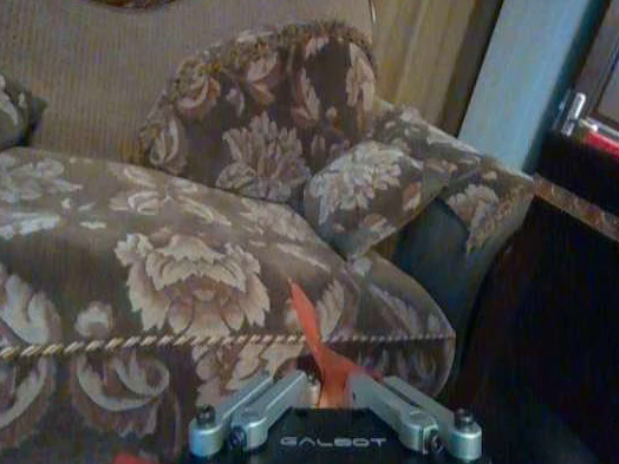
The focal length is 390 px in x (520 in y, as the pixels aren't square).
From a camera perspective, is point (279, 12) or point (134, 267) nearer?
point (134, 267)

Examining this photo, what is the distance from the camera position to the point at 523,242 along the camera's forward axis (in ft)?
1.23

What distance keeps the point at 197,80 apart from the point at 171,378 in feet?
2.45

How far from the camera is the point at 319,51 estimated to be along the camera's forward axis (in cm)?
129.3

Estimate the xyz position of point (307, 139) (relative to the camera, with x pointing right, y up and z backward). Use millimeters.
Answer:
(-7, 231, -1291)

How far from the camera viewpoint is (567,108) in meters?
1.93

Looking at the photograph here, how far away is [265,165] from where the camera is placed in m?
1.21

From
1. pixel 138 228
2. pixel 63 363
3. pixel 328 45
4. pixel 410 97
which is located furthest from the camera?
pixel 410 97

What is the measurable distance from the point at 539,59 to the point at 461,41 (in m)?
0.83

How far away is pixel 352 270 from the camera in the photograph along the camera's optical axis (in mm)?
942

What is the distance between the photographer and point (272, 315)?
0.69 m

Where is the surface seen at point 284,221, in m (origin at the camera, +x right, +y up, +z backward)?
(-0.075, 0.023, -1.129)

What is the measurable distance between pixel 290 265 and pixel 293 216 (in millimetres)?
384

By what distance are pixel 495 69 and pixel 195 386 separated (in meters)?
2.31

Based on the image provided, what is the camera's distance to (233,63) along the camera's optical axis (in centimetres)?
118.1

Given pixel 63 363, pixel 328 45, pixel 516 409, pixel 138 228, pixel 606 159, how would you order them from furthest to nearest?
pixel 328 45, pixel 138 228, pixel 63 363, pixel 516 409, pixel 606 159

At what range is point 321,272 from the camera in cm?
85.5

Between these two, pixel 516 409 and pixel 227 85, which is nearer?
pixel 516 409

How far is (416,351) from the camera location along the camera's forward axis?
87.5 centimetres

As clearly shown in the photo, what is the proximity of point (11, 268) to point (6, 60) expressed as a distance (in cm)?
78.1

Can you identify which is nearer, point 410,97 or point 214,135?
point 214,135

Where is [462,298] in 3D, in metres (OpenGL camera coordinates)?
(0.402, -0.131, -1.016)

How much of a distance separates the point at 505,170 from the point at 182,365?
3.094 ft
